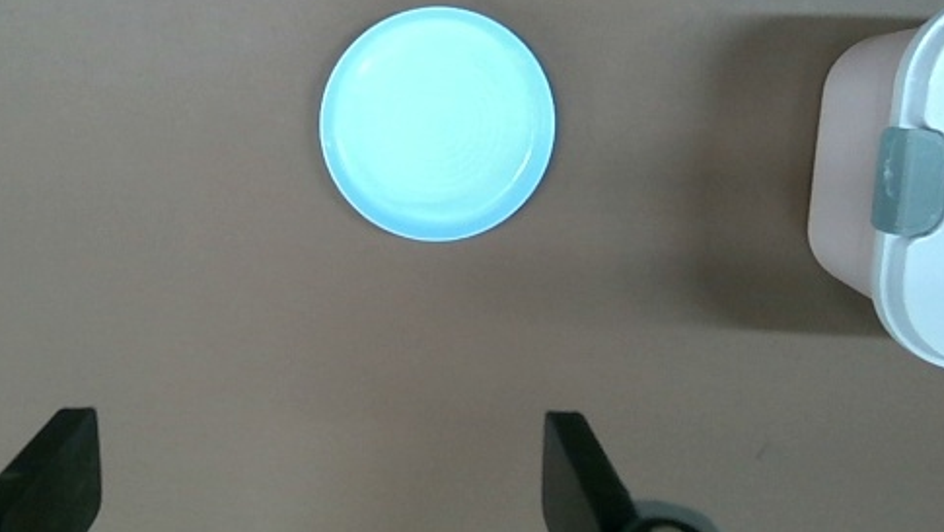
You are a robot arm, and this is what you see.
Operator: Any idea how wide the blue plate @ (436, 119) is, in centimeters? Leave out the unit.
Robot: 18.5
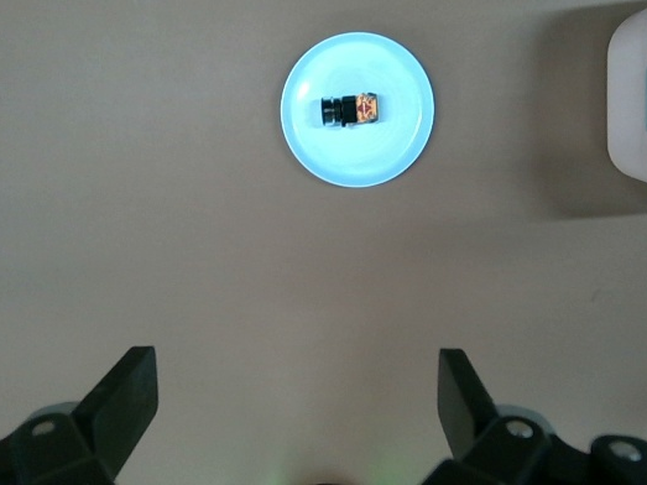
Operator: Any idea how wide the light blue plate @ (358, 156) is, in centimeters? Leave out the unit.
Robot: 18.5
